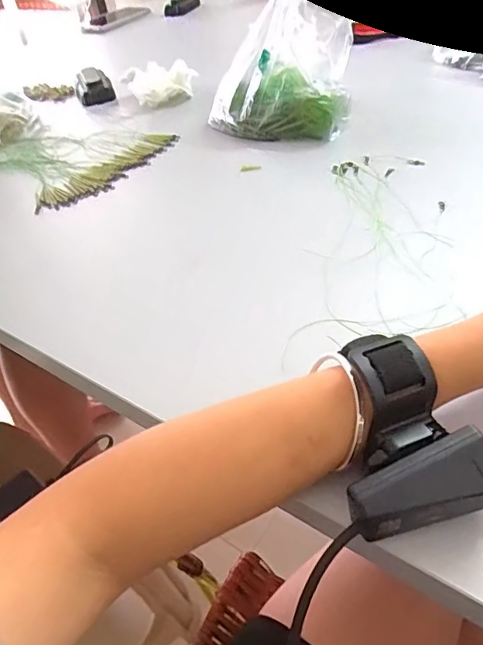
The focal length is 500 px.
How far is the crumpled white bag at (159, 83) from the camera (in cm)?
71.2
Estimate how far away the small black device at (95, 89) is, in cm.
75.1
